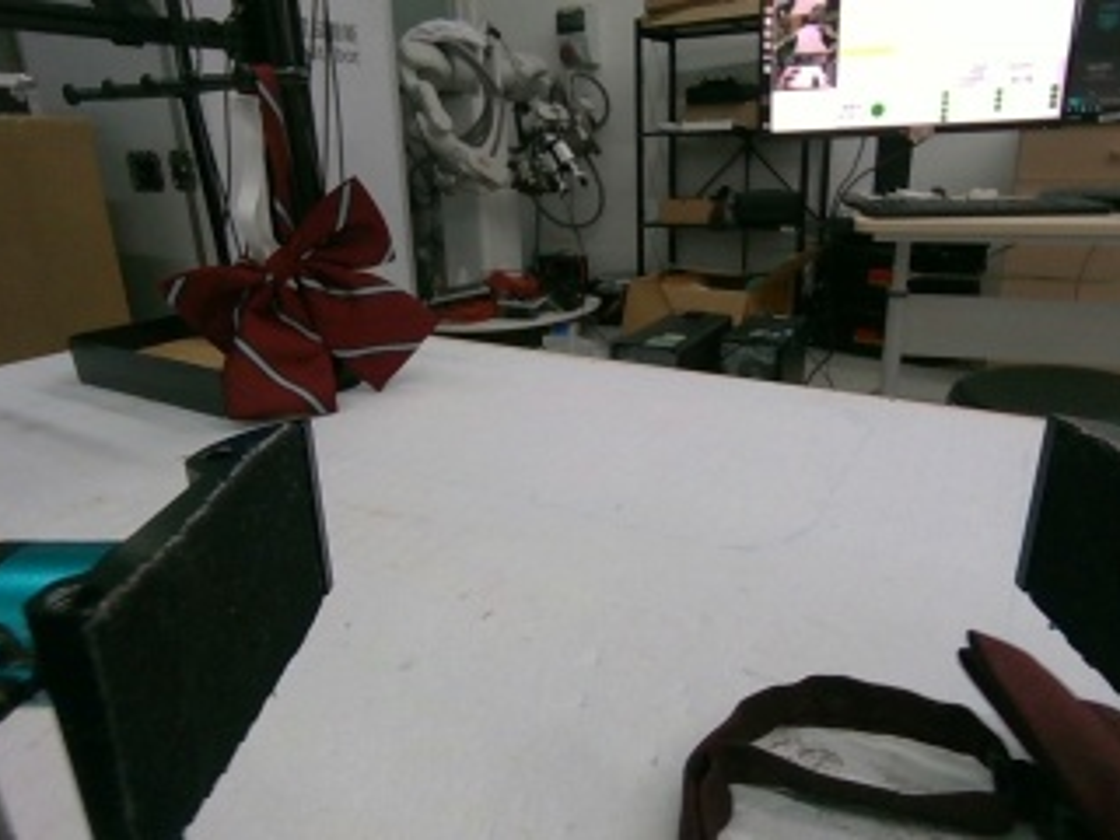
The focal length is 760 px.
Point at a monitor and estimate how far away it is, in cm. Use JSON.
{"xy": [873, 61], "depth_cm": 156.9}
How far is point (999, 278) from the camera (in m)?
2.346
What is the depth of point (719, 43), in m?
3.134
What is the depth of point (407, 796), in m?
0.179
